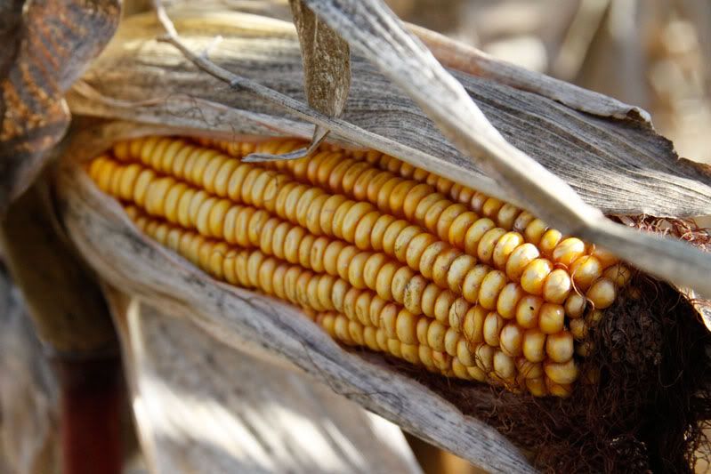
(1) Tell me the distance from the viewpoint to the dried husk at (256, 315).
A. 8.1 in B. 35.1 in C. 16.9 in
Solution: C
(2) Length of the straight line joining the dried husk at (256, 315) and the corn cob at (377, 253)?
A. 1.2 in B. 2.1 in C. 0.6 in D. 0.4 in
Solution: B
